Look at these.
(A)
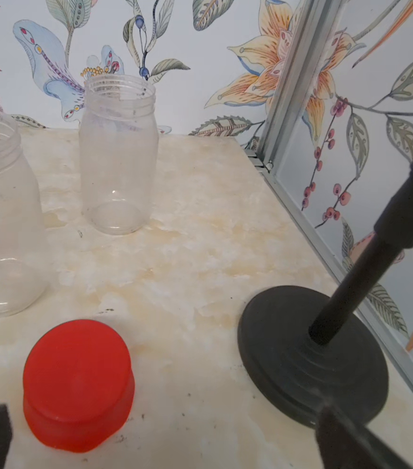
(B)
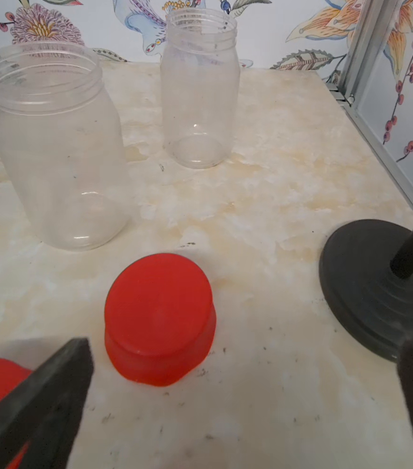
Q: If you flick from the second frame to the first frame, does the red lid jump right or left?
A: left
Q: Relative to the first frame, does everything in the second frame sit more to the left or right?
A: right
